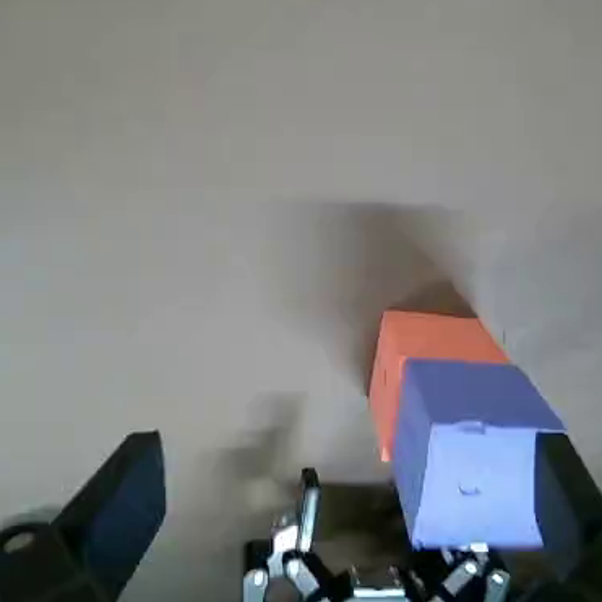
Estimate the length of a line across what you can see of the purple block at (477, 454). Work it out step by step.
Physical span ≈ 7.6 cm
Endpoints: (471, 542), (484, 364)
Span in the image = sqrt((484 - 471)^2 + (542 - 364)^2) = 178 px
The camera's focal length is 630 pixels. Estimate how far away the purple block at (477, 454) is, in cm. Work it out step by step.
Depth = focal length * physical span / span in the image = 630 * 7.6 / 178 = 26.9 cm
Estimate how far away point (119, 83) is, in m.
0.311
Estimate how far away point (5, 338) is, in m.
0.331
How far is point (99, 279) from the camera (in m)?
0.332
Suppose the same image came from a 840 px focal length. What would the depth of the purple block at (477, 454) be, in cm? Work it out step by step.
Depth = focal length * physical span / span in the image = 840 * 7.6 / 178 = 35.9 cm
